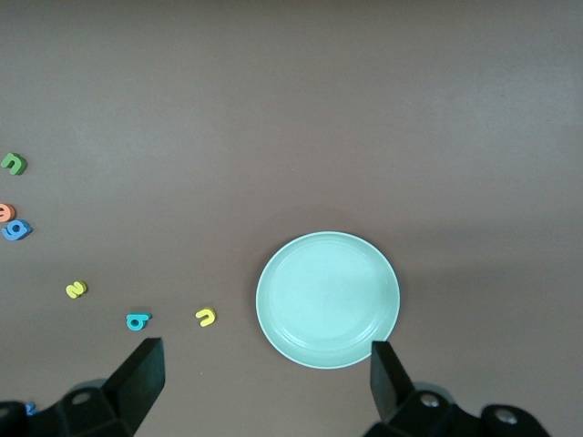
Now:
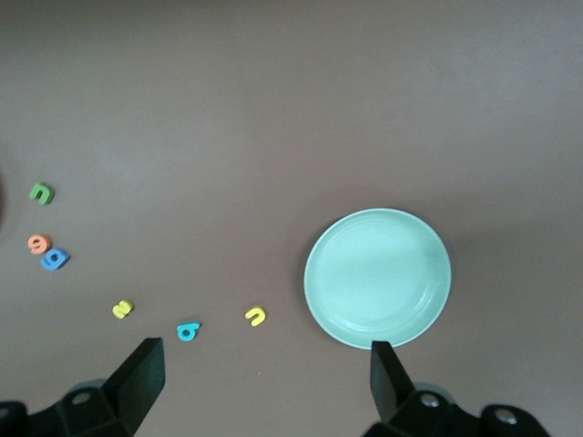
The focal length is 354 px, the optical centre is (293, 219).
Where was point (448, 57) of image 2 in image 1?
[429, 98]
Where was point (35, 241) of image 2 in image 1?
[1, 209]
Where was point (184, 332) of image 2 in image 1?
[133, 322]
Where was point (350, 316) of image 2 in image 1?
[297, 331]
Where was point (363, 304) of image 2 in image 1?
[312, 322]
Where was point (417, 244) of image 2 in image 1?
[372, 272]
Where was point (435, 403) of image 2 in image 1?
on the gripper
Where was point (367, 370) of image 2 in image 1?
[306, 386]
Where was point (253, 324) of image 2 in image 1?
[202, 324]
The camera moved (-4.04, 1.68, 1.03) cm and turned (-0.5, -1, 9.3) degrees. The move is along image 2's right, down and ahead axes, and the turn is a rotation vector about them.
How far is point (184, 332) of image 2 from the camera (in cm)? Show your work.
Same point in image 1: (133, 322)
Lens distortion: small
With the camera's turn undone = (133, 322) rotated by (0.5, 1, -9.3) degrees = (159, 342)
Disparity in x = 159 − 184 = -25 px
Pixels from centre = 159 − 293 = -134 px
Depth = (focal length × move right − pixels from centre × move ahead) ÷ disparity = (354 × (-4.04) − (-134) × 1.03) ÷ (-25) = (-1430.16 − (-138.02)) ÷ (-25) = -1292.14 ÷ (-25) = 51.7 cm
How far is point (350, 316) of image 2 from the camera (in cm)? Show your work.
Same point in image 1: (297, 331)
Lens distortion: small
With the camera's turn undone = (297, 331) rotated by (0.5, 1, -9.3) degrees = (321, 325)
Disparity in x = 321 − 350 = -29 px
Pixels from centre = 321 − 293 = 28 px
Depth = (focal length × move right − pixels from centre × move ahead) ÷ disparity = (354 × (-4.04) − 28 × 1.03) ÷ (-29) = (-1430.16 − 28.84) ÷ (-29) = -1459 ÷ (-29) = 50.3 cm
